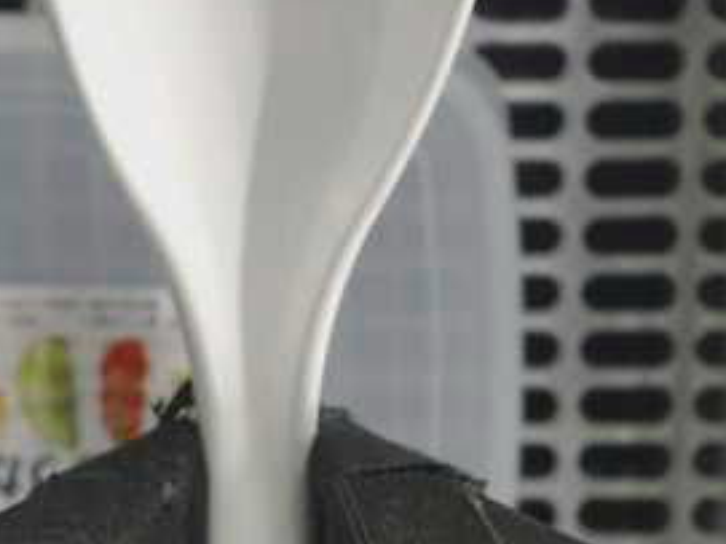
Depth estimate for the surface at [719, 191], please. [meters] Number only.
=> 0.446
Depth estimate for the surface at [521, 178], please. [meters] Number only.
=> 0.440
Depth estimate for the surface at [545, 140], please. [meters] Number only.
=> 0.435
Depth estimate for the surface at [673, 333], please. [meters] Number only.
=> 0.441
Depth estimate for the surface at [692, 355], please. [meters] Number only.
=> 0.441
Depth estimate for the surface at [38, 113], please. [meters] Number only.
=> 0.343
